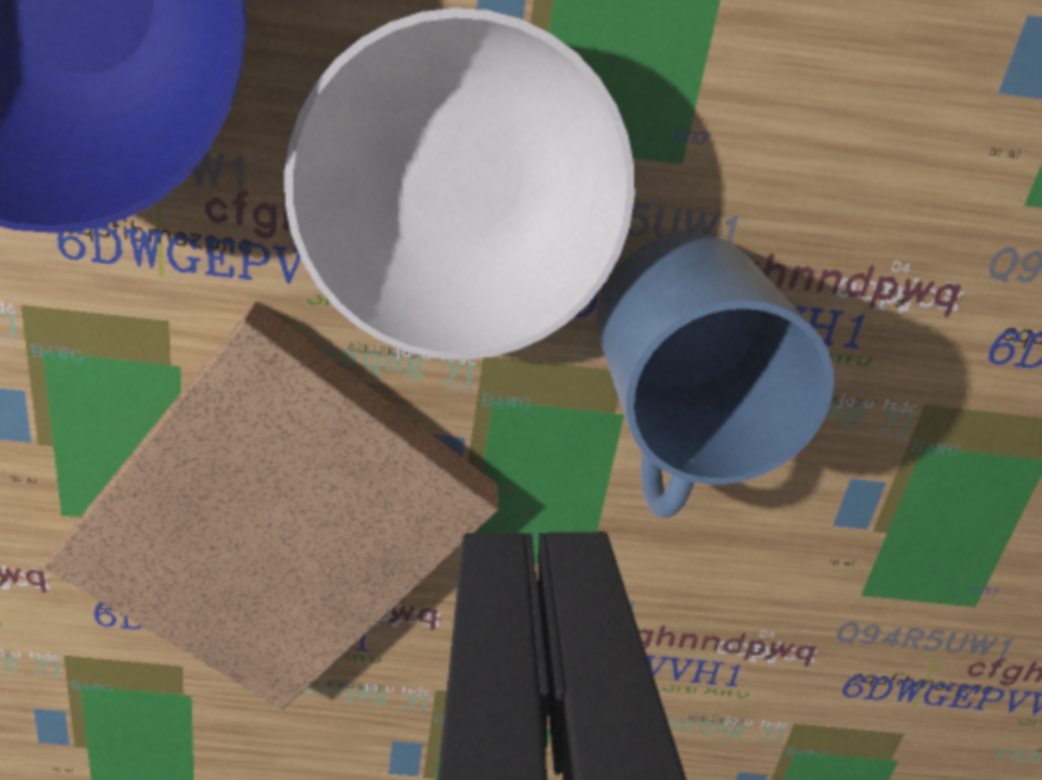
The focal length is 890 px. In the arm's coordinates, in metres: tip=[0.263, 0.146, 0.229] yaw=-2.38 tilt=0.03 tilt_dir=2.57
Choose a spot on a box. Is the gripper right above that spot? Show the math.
Box: pixel (273, 513)
Where the gripper would land: (488, 146)
Gap right in the picture ≈ -0.108 m
Gap up in the picture ≈ -0.168 m
Picture right, in the arm's axes = (cos(yaw), sin(yaw)) = (cos(-2.38), sin(-2.38)) = (-0.724, -0.690)
Picture up, in the arm's axes = (-sin(yaw), cos(yaw)) = (0.690, -0.724)
Move = gap right × picture right + gap up × picture up = -0.108 × (-0.724, -0.690) + (-0.168) × (0.690, -0.724) = (-0.038, 0.196) m
Goal = tip + move = (0.263, 0.146) + (-0.038, 0.196) = (0.225, 0.342) m
Length of the move = √((-0.038)² + 0.196²) = 0.200 m
Lined up (within 0.02 m)? 0.200 ≥ 0.02, so no
